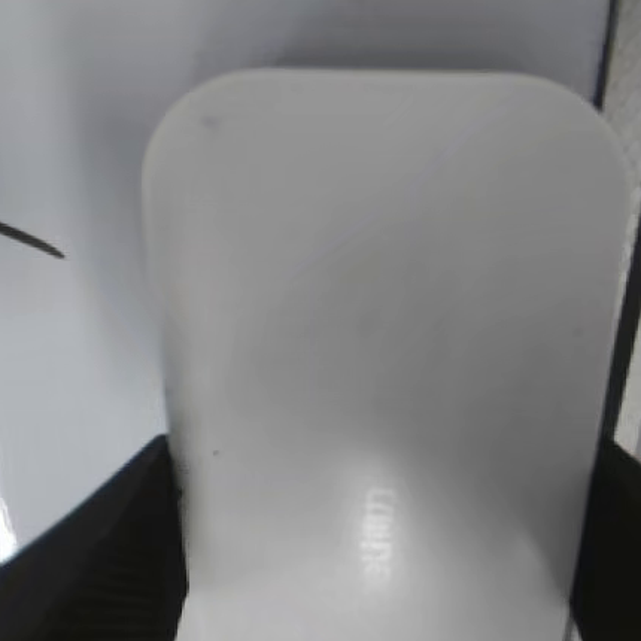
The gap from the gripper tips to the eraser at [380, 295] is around 3.8cm.
